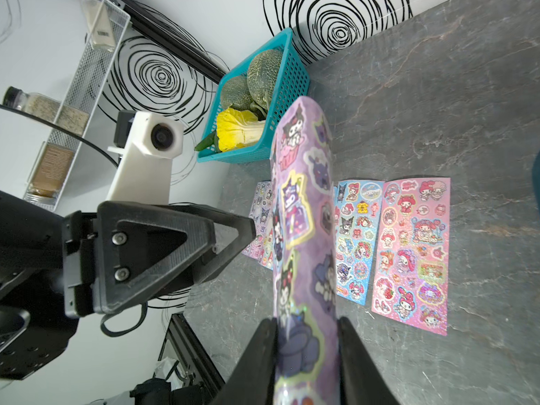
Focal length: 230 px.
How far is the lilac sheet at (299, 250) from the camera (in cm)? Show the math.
Real size ≈ 2.4 cm
Edges: (273, 250), (335, 250)
Size in pixels = 335 − 273 = 62 px
Depth = focal length × real size ÷ size in pixels = 230 × 2.4 ÷ 62 = 8.9 cm
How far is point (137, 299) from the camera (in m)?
0.147
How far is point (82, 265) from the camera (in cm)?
14.5
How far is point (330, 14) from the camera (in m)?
0.478
